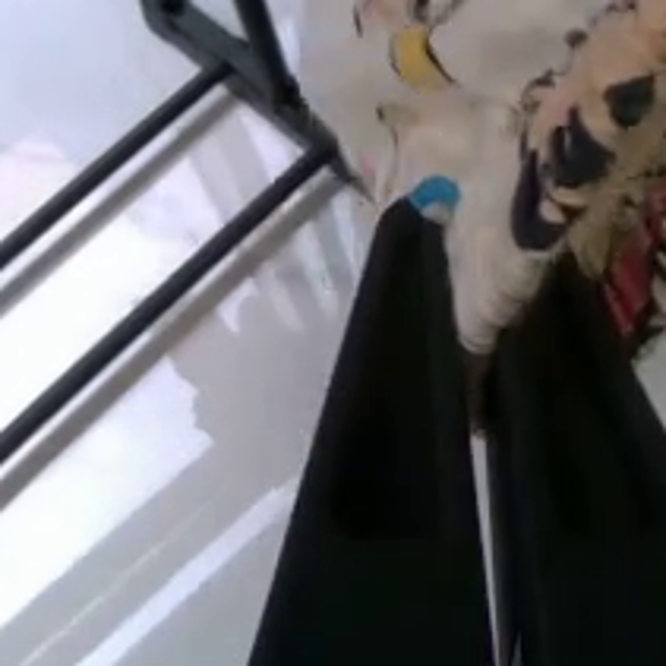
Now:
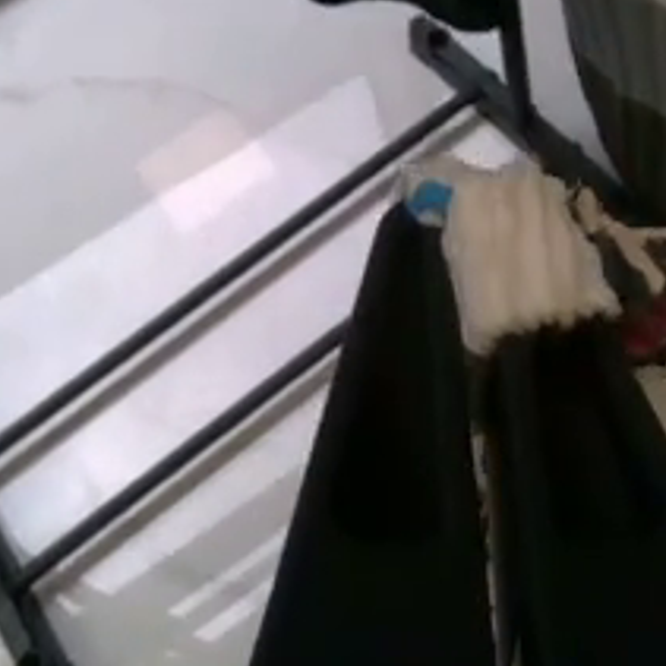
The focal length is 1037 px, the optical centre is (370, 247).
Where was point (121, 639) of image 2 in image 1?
out of view
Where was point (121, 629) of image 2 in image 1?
out of view
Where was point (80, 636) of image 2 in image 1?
out of view
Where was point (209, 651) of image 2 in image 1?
out of view
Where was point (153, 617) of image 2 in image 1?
out of view
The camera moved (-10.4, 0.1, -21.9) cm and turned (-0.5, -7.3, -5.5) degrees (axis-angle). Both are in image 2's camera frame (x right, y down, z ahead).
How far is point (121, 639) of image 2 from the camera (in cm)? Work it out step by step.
In image 1: out of view, so can't triangulate
Depth by eye ≈ 91.0 cm
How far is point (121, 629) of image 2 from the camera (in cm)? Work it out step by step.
In image 1: out of view, so can't triangulate
Depth by eye ≈ 91.3 cm
